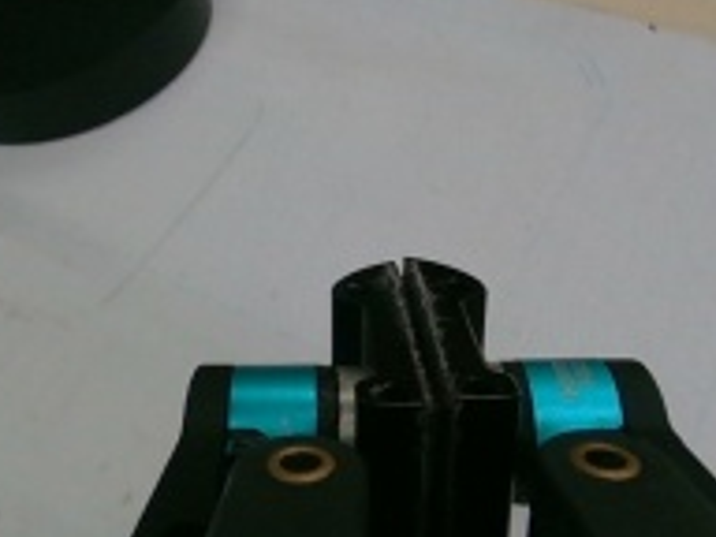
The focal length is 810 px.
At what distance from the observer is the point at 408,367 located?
0.305 ft

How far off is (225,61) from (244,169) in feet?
0.231

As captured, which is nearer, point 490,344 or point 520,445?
point 520,445

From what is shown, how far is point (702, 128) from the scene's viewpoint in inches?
12.75

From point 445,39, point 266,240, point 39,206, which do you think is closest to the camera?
point 266,240

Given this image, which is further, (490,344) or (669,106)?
(669,106)

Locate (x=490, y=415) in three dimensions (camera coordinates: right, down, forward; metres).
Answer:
(0.014, 0.015, 0.085)

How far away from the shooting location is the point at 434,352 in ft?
0.308

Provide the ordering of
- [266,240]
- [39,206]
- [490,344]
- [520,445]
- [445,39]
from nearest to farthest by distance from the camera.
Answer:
[520,445], [490,344], [266,240], [39,206], [445,39]

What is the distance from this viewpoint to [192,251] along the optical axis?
0.314 m

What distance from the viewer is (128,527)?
250 mm

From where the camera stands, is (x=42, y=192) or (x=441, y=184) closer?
(x=441, y=184)

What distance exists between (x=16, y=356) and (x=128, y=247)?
5.9cm

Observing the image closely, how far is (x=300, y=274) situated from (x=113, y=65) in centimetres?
12.6

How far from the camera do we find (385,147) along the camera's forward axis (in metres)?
0.336

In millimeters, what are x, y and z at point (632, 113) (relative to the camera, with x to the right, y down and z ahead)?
(109, -62, 332)

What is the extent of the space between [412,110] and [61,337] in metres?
0.170

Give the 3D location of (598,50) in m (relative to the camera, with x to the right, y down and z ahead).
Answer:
(0.102, -0.093, 0.355)

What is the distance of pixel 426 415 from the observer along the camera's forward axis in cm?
8.6

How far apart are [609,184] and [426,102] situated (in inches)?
3.30

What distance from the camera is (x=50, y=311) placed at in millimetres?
303

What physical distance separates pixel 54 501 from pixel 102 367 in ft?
0.165

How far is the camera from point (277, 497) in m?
0.065
